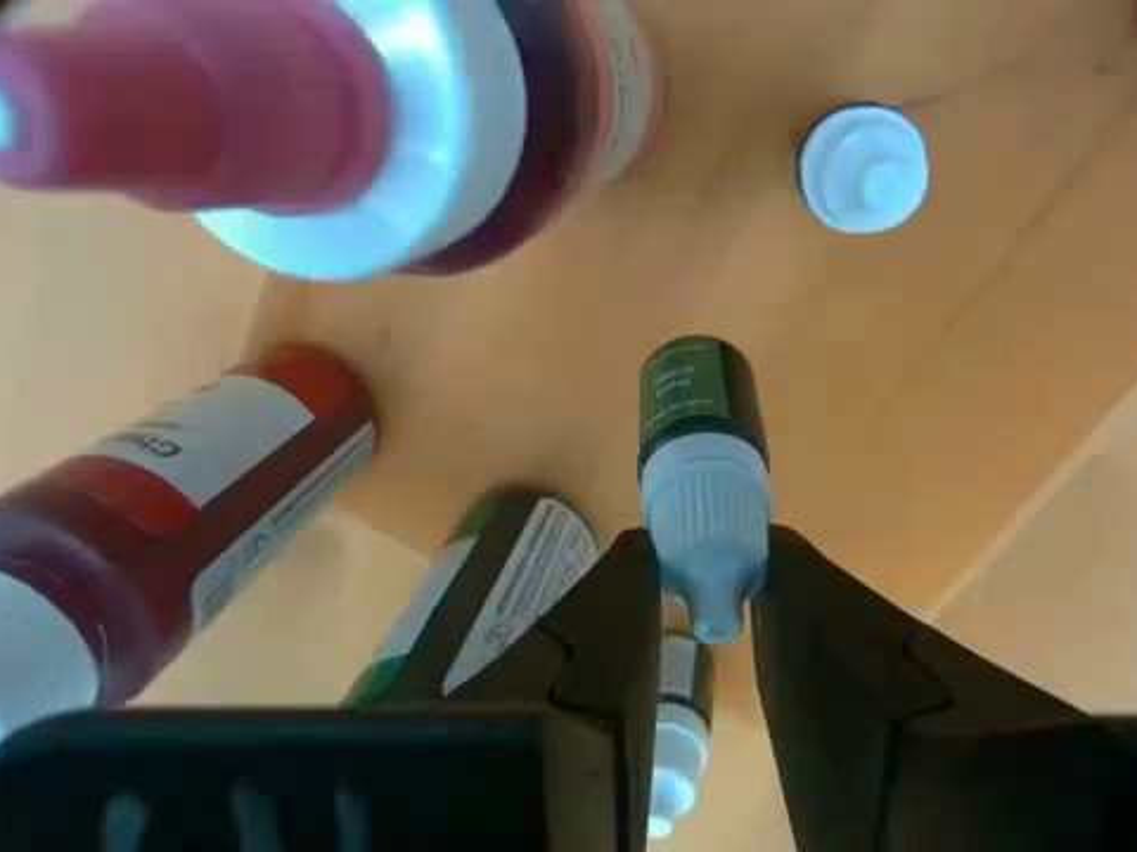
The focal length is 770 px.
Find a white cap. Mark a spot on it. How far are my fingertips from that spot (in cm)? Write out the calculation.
Where the fingertips would meet: pixel (713, 568), depth ≈ 11.0 cm
White cap: pixel (865, 173), depth ≈ 11.2 cm
Forward = object depth - fingertip depth = 11.2 - 11.0 = 0.2 cm
Right of the fingertips ≈ 2.3 cm
Down from the fingertips ≈ -5.7 cm
Total distance = √(forward² + right² + down²) = √(0.2² + 2.3² + (-5.7)²) = 6.1 cm
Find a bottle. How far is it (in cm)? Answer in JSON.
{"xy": [98, 564], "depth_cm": 10.8}
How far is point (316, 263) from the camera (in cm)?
6.7
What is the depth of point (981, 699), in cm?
6.0
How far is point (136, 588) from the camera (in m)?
0.11
